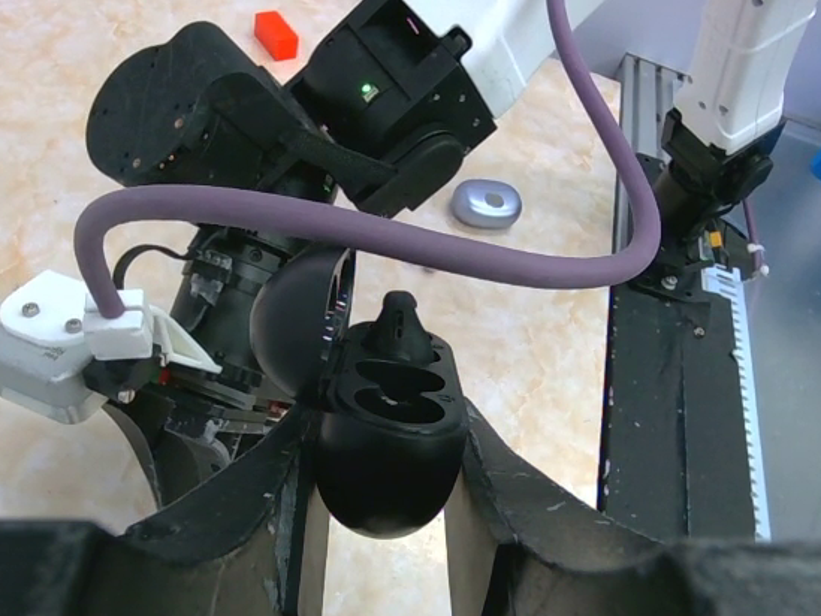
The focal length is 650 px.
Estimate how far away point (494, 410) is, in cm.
48.3
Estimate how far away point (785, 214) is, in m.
0.703
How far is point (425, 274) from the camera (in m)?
0.544
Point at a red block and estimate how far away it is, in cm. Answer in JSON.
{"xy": [274, 33], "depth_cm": 65.8}
